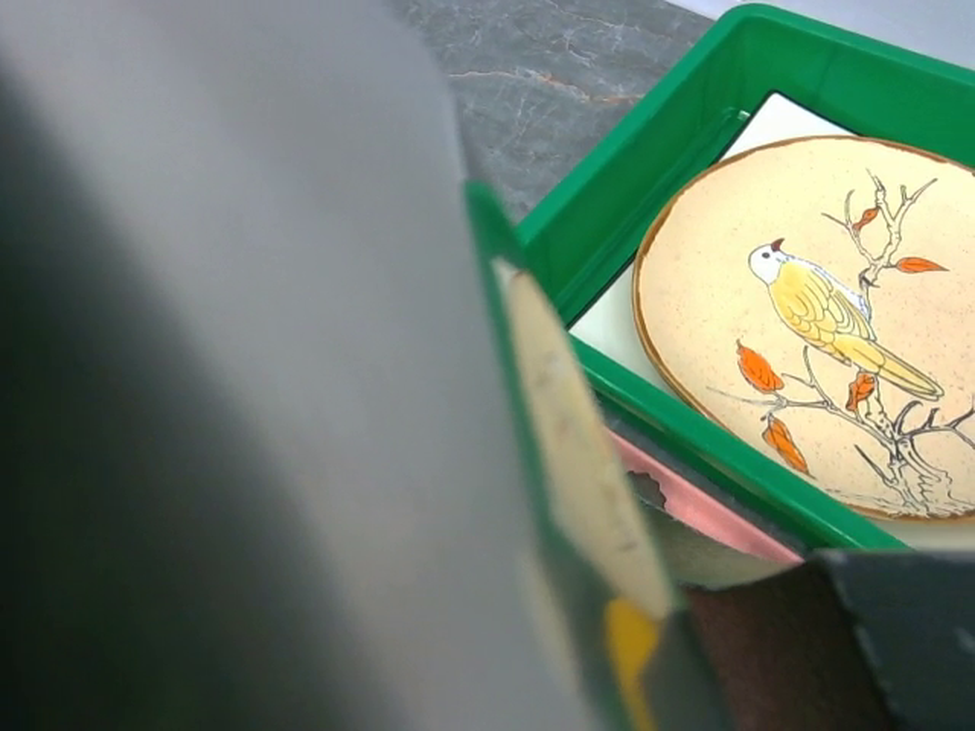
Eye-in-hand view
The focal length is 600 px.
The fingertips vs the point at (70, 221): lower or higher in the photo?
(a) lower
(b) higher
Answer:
a
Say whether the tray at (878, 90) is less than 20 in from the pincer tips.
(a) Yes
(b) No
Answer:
a
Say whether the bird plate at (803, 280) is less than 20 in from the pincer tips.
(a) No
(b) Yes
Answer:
b
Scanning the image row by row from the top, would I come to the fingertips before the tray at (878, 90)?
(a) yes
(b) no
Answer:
b
